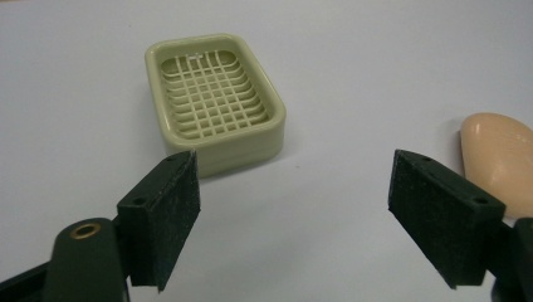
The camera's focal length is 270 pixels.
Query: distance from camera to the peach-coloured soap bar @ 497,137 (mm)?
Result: Around 200 mm.
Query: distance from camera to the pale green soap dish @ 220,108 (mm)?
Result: Around 209 mm.
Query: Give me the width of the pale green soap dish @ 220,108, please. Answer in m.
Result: That'd be about 0.084 m.
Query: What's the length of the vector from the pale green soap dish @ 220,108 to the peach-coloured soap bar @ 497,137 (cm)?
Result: Approximately 20.7 cm.
